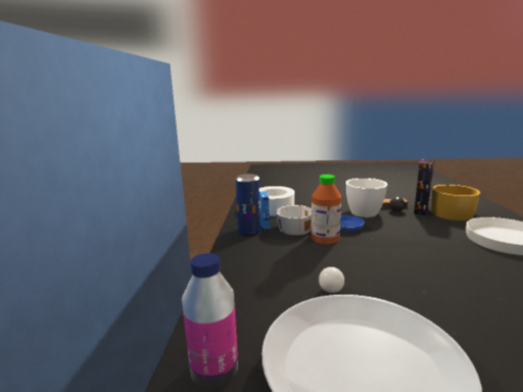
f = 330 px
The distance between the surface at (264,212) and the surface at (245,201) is 0.073 m.
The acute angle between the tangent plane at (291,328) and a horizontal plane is 36 degrees.
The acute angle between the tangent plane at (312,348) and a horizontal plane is 0 degrees.
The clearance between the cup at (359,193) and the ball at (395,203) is 0.024 m.
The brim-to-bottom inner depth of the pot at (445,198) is 0.060 m.
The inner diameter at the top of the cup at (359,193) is 0.093 m.
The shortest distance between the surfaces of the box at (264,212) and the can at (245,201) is 0.008 m.
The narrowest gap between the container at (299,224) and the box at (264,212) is 0.017 m.
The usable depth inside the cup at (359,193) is 0.078 m.
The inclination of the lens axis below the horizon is 17 degrees.
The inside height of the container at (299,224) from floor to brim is 0.040 m.
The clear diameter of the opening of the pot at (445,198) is 0.094 m.
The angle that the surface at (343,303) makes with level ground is 42 degrees.
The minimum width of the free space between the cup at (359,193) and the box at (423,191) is 0.073 m.
